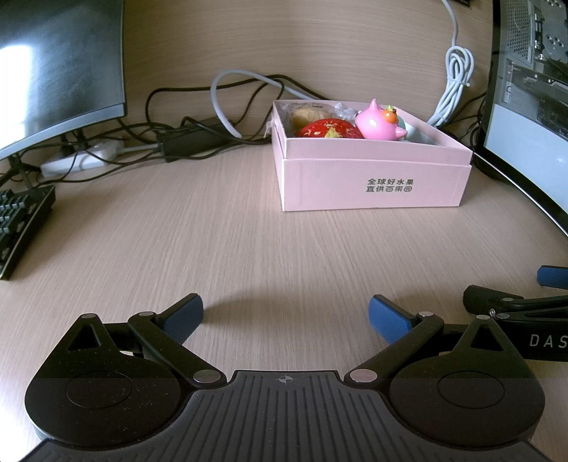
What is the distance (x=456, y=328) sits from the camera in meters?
0.083

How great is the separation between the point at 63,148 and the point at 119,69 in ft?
0.723

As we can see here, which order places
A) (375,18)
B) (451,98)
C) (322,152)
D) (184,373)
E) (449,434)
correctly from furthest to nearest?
(451,98), (375,18), (322,152), (184,373), (449,434)

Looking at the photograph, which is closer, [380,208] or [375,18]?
[380,208]

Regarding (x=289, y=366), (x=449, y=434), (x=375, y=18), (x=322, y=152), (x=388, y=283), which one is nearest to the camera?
(x=449, y=434)

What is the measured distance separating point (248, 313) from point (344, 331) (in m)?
0.059

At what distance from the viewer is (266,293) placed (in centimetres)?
17.2

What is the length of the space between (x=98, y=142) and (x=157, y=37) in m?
0.207

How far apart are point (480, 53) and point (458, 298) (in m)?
0.477

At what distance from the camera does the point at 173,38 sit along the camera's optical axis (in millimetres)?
320

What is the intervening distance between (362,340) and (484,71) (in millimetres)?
535

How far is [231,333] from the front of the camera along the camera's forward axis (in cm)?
14.7

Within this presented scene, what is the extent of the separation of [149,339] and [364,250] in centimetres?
17.0

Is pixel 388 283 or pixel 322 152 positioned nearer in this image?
pixel 388 283

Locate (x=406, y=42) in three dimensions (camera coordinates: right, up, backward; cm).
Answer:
(20.1, 31.6, -32.9)

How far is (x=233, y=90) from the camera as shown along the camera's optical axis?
38.4cm

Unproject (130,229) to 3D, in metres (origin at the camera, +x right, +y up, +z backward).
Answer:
(-0.148, 0.003, -0.224)

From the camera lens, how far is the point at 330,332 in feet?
0.487

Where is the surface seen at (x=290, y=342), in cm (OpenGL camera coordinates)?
(0.3, -6.3, -14.4)

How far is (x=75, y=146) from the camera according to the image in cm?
34.4

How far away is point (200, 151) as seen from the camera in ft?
1.190

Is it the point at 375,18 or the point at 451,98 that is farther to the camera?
the point at 451,98

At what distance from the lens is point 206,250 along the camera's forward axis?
204 mm
